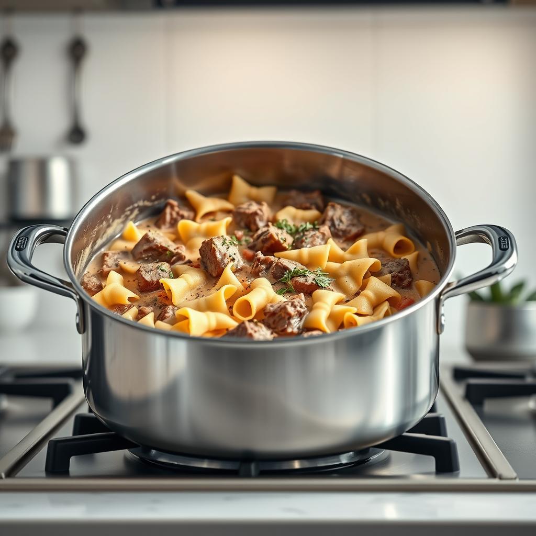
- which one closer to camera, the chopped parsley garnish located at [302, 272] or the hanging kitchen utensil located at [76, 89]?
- The chopped parsley garnish.
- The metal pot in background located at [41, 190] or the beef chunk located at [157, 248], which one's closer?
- The beef chunk.
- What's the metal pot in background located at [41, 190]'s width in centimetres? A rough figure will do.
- 12 cm.
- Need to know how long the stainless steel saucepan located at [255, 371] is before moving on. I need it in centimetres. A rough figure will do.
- 34 cm.
